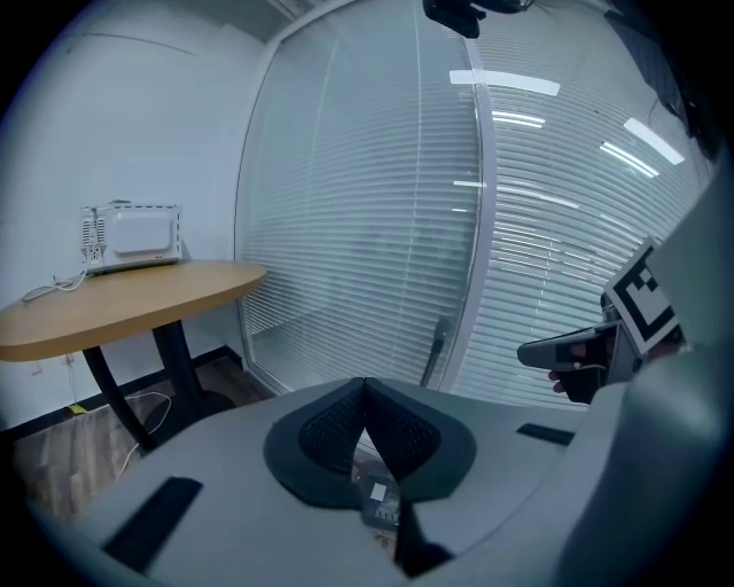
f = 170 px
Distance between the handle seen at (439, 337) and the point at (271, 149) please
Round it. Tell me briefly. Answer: As the crow flies, the handle seen at (439, 337) to the point at (271, 149) is 93 centimetres.
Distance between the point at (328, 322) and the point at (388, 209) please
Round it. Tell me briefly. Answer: As the crow flies, the point at (328, 322) to the point at (388, 209) is 40 centimetres.
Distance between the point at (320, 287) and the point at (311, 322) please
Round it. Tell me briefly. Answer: As the crow flies, the point at (320, 287) to the point at (311, 322) is 15 centimetres.
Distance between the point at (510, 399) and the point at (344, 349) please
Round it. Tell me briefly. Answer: As the crow flies, the point at (510, 399) to the point at (344, 349) is 53 centimetres.
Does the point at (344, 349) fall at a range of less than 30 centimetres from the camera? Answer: no
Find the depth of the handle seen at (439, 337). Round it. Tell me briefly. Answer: Relative to the camera, the handle seen at (439, 337) sits at a depth of 42 centimetres.
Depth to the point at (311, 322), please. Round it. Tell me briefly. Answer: The camera sees the point at (311, 322) at a depth of 61 centimetres.
